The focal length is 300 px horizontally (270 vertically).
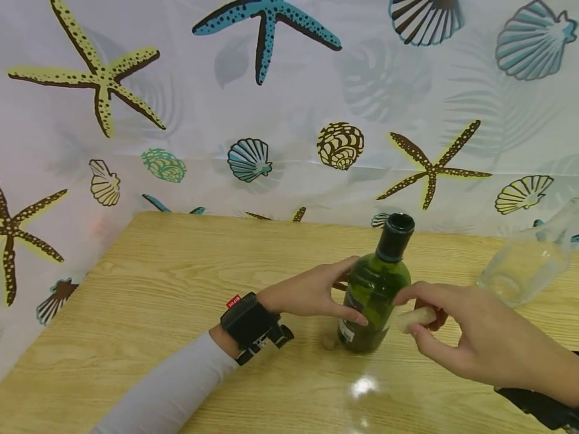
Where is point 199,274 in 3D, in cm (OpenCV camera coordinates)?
(-17.2, 12.4, 60.2)

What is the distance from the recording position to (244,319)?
354mm

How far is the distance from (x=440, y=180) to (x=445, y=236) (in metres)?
0.17

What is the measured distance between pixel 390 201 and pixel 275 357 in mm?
377

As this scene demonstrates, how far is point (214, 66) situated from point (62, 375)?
1.829 feet

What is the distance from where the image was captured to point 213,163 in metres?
0.60

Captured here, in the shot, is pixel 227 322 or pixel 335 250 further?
pixel 335 250

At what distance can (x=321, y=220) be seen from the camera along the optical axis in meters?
0.68

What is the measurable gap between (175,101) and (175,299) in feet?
1.25

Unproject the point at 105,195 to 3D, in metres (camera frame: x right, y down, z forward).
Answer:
(-0.361, -0.047, 0.624)

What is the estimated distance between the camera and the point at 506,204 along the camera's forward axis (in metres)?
0.57

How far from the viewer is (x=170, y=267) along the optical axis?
617 millimetres

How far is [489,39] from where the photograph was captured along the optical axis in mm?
374

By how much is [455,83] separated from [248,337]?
1.550 feet

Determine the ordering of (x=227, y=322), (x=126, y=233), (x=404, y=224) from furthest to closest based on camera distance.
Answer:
(x=126, y=233) → (x=227, y=322) → (x=404, y=224)

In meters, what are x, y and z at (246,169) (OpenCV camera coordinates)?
(-0.082, -0.101, 0.597)

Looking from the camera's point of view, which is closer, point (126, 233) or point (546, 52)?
point (546, 52)

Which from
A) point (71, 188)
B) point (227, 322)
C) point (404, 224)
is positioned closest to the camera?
point (404, 224)

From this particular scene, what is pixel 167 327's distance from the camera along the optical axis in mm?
520

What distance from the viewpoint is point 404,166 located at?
53.0 centimetres

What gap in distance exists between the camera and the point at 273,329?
0.38 m

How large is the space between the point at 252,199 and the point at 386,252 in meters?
0.41

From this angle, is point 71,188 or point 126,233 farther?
point 126,233
